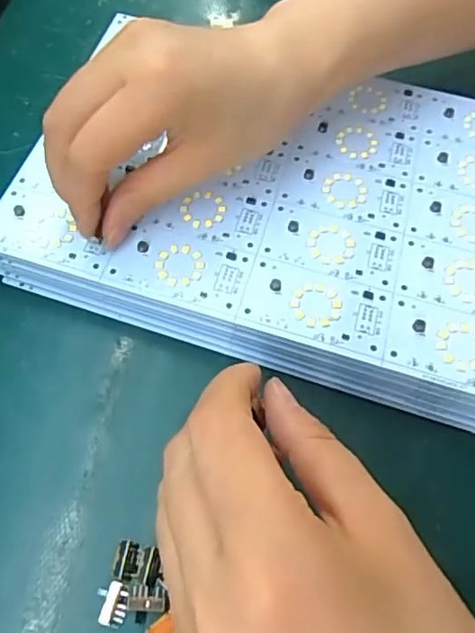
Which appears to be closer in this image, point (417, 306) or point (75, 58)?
point (417, 306)

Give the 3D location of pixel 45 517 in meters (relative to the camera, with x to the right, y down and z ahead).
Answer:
(-0.075, 0.077, 0.224)

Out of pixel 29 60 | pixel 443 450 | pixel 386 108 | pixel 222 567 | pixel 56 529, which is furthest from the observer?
pixel 29 60

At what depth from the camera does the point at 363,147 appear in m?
0.279

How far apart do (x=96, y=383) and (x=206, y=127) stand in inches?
4.67

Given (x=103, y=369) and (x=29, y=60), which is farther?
(x=29, y=60)

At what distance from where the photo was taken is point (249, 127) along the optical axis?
0.738 ft

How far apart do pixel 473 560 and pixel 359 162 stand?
17.7 cm

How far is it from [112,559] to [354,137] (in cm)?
21.9

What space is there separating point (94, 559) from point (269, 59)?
20.4cm

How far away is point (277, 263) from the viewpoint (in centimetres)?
24.8

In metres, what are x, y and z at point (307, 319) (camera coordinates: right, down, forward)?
(0.028, 0.000, 0.236)

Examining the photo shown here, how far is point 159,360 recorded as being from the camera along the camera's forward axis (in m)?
0.251

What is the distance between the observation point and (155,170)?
0.733ft

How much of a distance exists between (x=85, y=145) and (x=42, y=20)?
20.3 cm

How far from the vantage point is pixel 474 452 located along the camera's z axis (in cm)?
24.5

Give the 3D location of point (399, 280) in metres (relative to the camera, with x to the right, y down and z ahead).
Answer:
(0.069, -0.017, 0.248)

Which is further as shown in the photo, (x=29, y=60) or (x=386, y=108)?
(x=29, y=60)

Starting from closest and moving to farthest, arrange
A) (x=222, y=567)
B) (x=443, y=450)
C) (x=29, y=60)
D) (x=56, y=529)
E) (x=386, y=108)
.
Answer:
(x=222, y=567)
(x=56, y=529)
(x=443, y=450)
(x=386, y=108)
(x=29, y=60)

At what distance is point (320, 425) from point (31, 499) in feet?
0.399

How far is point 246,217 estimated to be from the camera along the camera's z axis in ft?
0.844

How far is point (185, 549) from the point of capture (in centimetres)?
14.9

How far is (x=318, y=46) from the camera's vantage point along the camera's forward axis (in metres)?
0.228
